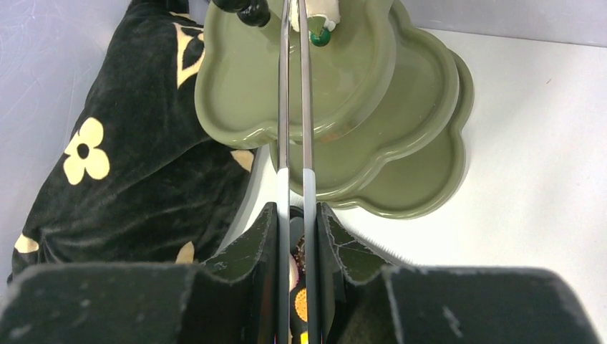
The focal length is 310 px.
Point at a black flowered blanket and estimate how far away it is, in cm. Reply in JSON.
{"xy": [137, 202], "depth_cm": 45.4}
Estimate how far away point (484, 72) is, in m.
0.394
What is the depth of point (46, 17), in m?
0.497
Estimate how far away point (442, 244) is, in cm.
38.1
